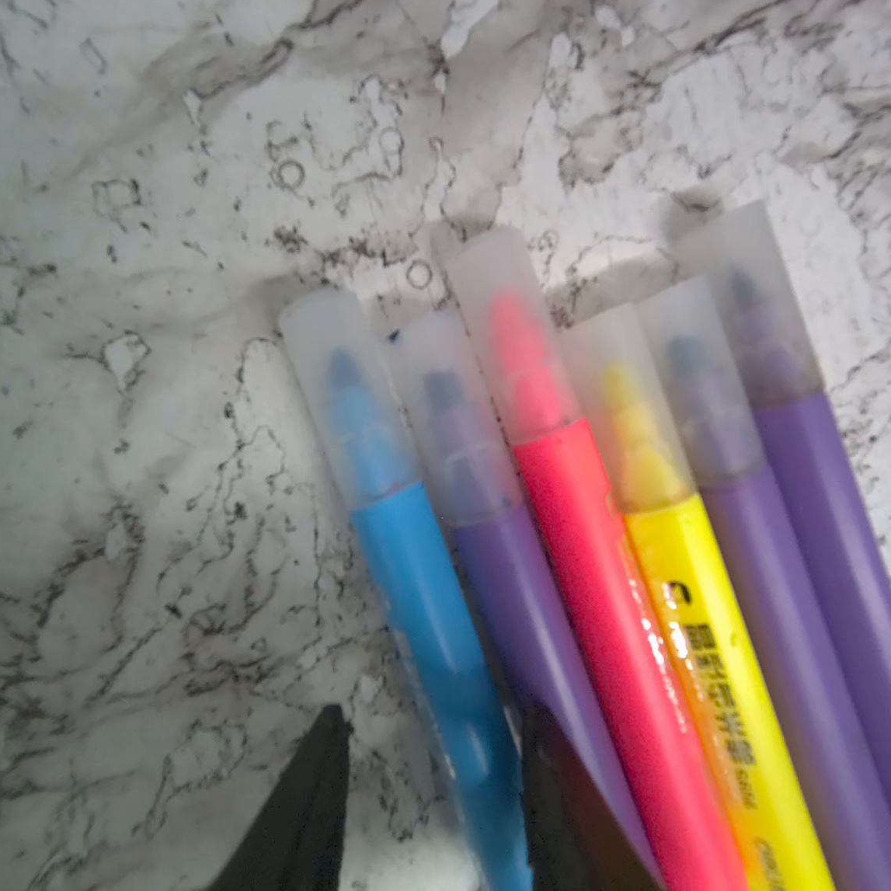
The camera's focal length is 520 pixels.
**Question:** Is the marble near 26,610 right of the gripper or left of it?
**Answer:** Left!

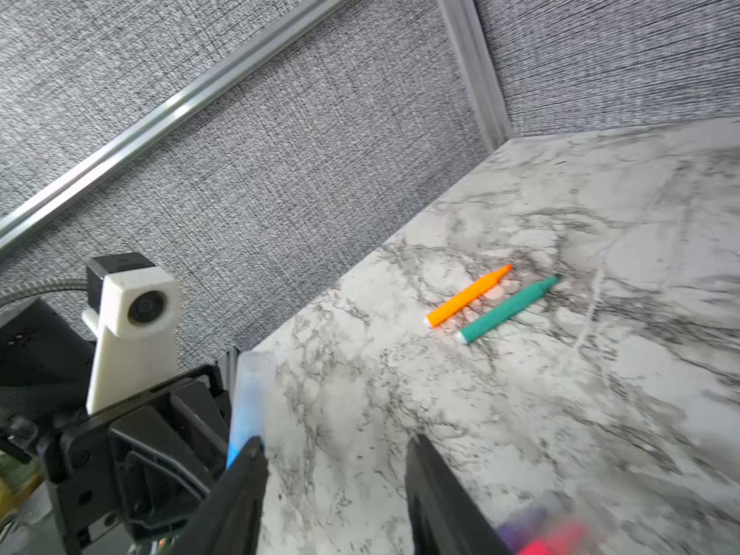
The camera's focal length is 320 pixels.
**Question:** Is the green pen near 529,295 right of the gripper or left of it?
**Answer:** Right!

